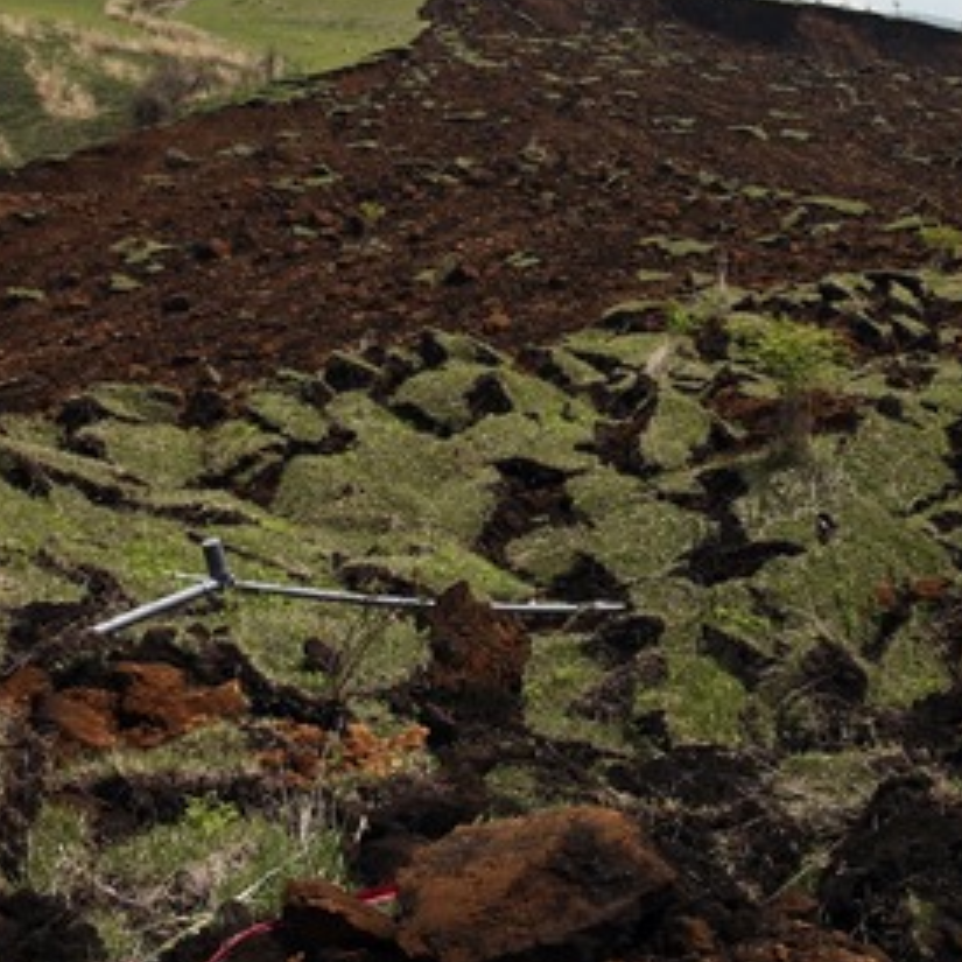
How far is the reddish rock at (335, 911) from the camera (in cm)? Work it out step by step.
Endpoints: (276, 918), (395, 918)
Actual span ≈ 34.5 cm
Span in pixels = 395 − 276 = 119 px
Focal length ≈ 1290 px
Depth = focal length × actual span / span in pixels = 1290 × 34.5 / 119 = 374.0 cm
